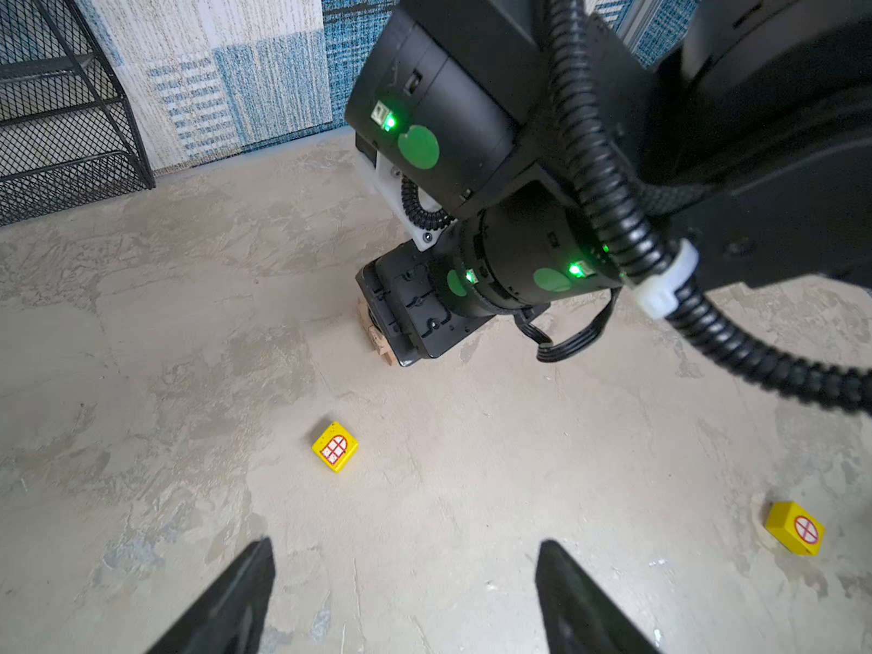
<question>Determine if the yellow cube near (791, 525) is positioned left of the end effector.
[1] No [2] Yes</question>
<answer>1</answer>
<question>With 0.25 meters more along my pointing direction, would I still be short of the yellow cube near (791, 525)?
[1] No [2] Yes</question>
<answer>1</answer>
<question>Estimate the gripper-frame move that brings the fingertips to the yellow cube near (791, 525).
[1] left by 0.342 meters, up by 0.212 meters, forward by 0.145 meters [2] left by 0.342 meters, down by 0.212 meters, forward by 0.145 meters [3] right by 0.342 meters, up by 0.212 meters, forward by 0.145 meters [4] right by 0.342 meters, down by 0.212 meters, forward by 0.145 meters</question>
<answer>4</answer>
